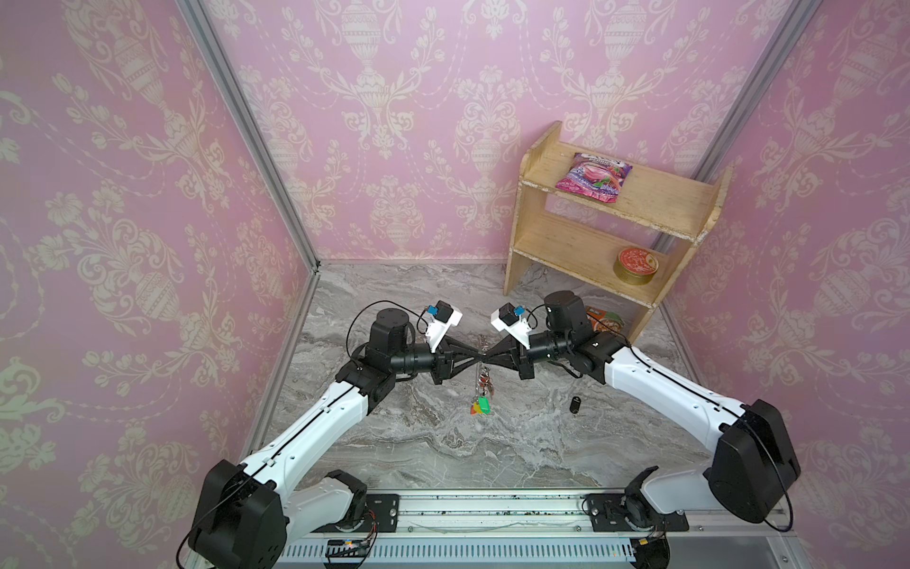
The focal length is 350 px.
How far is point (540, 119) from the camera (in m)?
0.891
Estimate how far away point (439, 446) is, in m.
0.840
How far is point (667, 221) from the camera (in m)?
0.714
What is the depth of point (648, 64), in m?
0.800
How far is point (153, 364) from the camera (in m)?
0.640
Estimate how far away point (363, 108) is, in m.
0.881
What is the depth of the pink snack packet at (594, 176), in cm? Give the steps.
Actual size ≈ 12.4 cm
Edge pixels: (566, 168), (622, 184)
Size in pixels = √((622 − 566)² + (184 − 168)²) = 58 px
Distance = focal length × actual size / size in pixels = 350 × 12.4 / 58 = 74.8 cm
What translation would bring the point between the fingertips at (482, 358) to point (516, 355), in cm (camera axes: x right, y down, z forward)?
6.5, -1.3, -4.4
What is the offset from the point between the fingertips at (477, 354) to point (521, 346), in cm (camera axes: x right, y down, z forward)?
8.1, -2.5, -5.1
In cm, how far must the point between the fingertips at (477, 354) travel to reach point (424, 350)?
12.0
